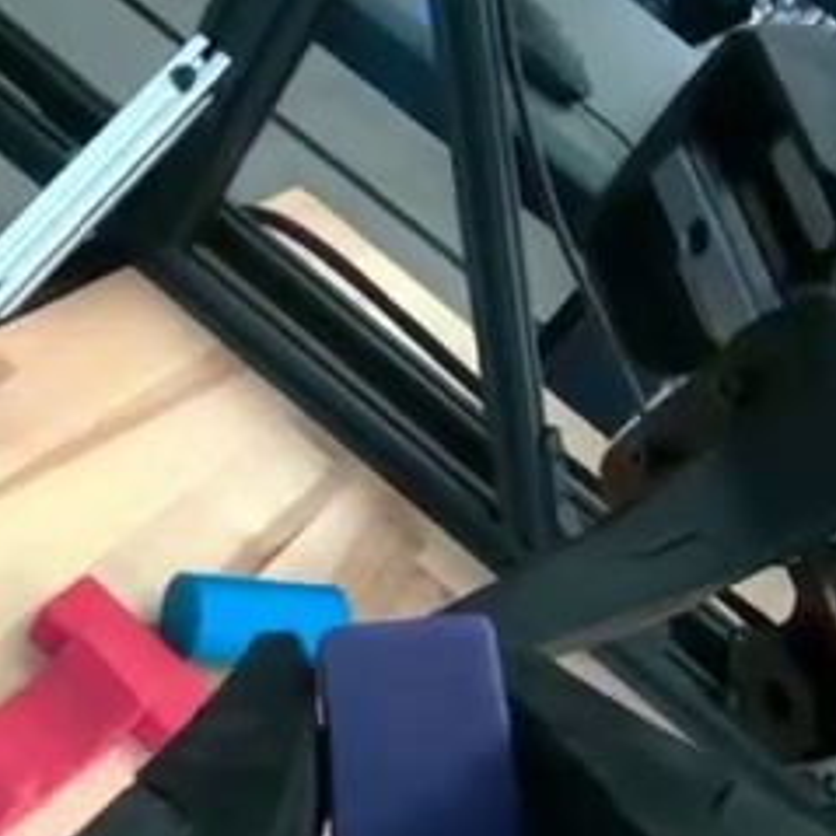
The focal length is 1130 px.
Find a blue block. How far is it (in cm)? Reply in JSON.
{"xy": [225, 610], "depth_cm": 36.8}
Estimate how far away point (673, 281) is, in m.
0.202
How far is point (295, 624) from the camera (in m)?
0.385
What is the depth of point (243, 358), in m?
0.525
